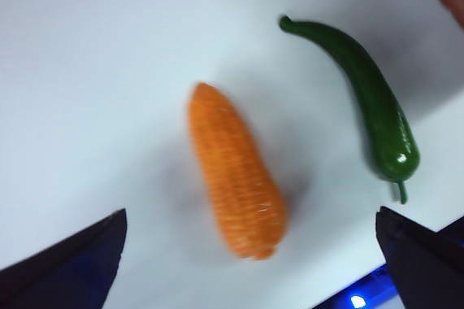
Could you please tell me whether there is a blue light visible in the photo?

Yes, a blue light is visible near the bottom right.

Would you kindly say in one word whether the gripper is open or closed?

Open

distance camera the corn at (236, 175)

I'd say 256 mm.

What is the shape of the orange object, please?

Long and tapered at one end

